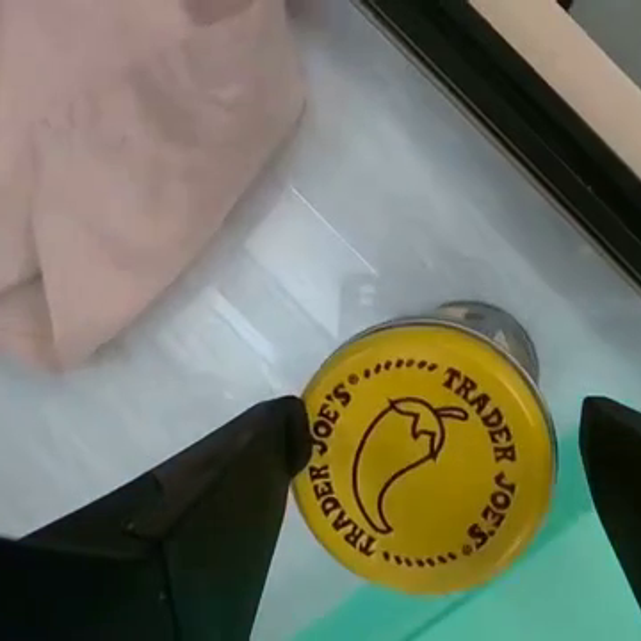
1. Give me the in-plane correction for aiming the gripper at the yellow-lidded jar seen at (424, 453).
0.4 cm left; 0.1 cm down.
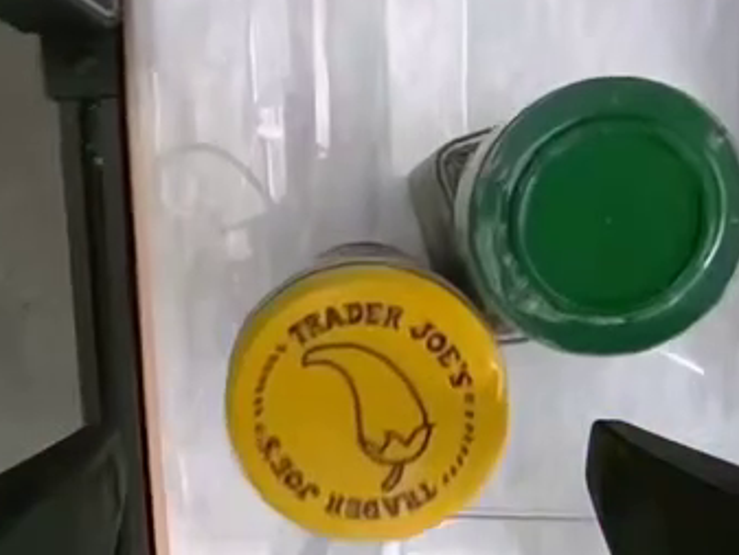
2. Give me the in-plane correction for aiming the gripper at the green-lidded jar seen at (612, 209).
3.9 cm right; 3.4 cm up.
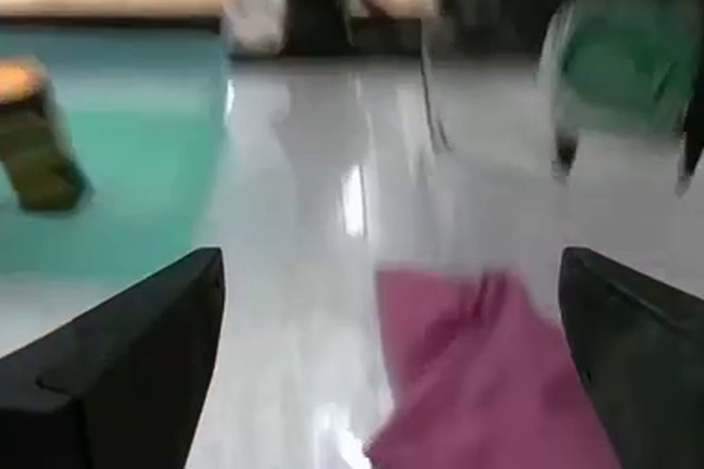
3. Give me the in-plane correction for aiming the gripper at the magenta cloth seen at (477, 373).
5.9 cm right; 15.0 cm down.
